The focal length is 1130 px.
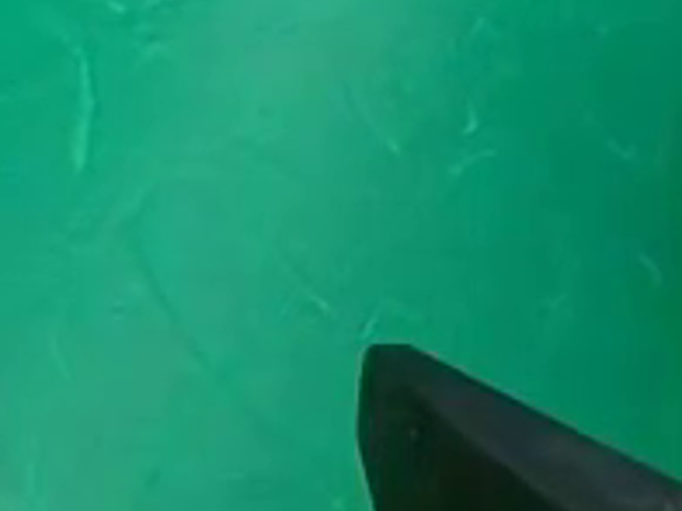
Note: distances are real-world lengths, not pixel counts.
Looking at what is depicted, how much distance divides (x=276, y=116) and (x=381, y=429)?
0.197m

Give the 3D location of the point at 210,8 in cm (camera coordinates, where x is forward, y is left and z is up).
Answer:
(30.3, 3.5, 6.7)

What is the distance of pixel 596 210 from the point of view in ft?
0.978

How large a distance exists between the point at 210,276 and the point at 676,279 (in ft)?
0.362

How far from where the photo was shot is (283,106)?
29.5 cm

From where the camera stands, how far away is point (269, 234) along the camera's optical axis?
281 millimetres

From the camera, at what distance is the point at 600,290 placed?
0.951 feet

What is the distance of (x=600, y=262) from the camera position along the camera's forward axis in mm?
293

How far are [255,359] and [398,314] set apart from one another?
0.036 m

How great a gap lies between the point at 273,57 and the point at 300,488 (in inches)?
4.42

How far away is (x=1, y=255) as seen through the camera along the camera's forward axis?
26.7 cm

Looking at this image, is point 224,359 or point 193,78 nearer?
point 224,359

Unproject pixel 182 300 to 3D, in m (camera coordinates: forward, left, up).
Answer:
(0.271, 0.038, -0.011)

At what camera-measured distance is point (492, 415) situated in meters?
0.093

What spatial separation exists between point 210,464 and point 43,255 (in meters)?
0.064

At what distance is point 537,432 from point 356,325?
7.32 inches

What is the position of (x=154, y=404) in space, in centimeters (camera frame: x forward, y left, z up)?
(26.0, 4.3, -3.5)

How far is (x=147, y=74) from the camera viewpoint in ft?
0.959

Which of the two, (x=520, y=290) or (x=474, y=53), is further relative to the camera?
(x=474, y=53)

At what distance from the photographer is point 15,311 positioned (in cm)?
26.3
